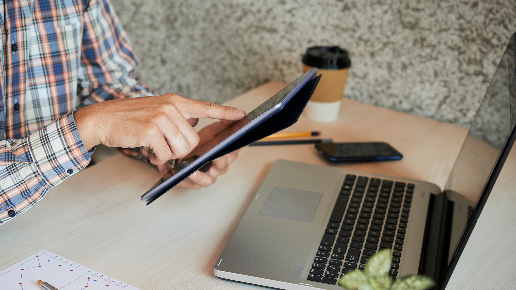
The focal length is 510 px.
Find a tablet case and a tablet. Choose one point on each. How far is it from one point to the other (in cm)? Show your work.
Tablet case: pixel (267, 125), depth ≈ 54.0 cm
Tablet: pixel (243, 131), depth ≈ 52.3 cm
Gap across the image ≈ 2.6 cm
Depth gap = 54.0 - 52.3 = 1.7 cm
Distance = √(gap across the image² + depth gap²) = √(2.6² + 1.7²) = 3.1 cm
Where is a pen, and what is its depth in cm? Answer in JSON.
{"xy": [291, 142], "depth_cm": 82.4}
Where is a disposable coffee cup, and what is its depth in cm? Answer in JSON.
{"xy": [328, 81], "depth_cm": 86.8}
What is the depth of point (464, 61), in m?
0.858
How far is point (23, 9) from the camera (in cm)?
77.3
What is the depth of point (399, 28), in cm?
89.5
